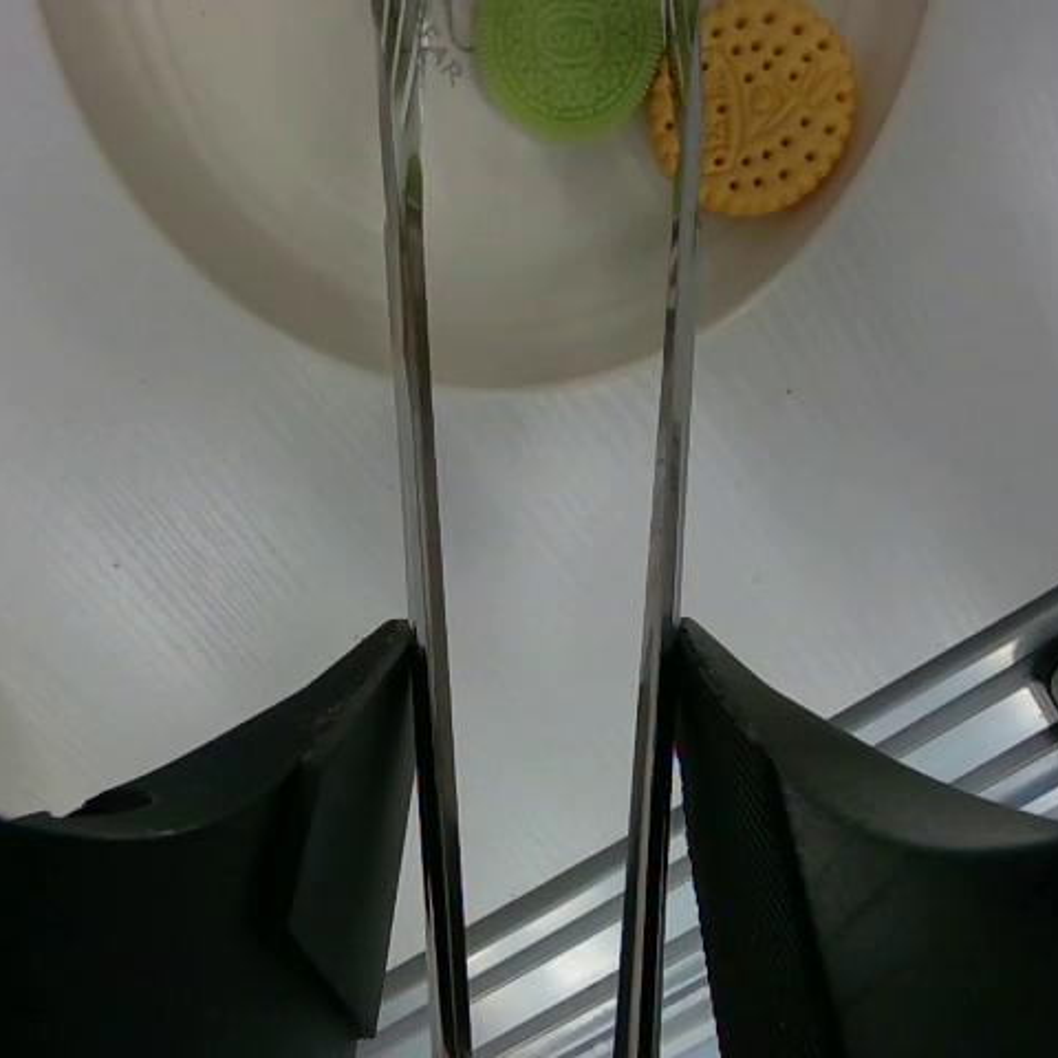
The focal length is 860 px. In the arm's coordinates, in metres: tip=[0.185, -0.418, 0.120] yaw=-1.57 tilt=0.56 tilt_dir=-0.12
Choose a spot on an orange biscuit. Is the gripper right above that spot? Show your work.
Orange biscuit: at (779, 82)
Where the gripper would land: (517, 485)
Error right in the image ≈ 0.061 m
Error up in the image ≈ 0.100 m
Image right, in the arm's axes = (cos(yaw), sin(yaw)) = (cos(-1.57), sin(-1.57)) = (0.001, -1.000)
Image up, in the arm's axes = (-sin(yaw), cos(yaw)) = (1.000, 0.001)
Move = error right × image right + error up × image up = 0.061 × (0.001, -1.000) + 0.100 × (1.000, 0.001) = (0.100, -0.061) m
New position = tip + move = (0.185, -0.418) + (0.100, -0.061) = (0.285, -0.479) m
Length of the move = √(0.100² + (-0.061)²) = 0.117 m
Lined up (within 0.02 m)? 0.117 ≥ 0.02, so no
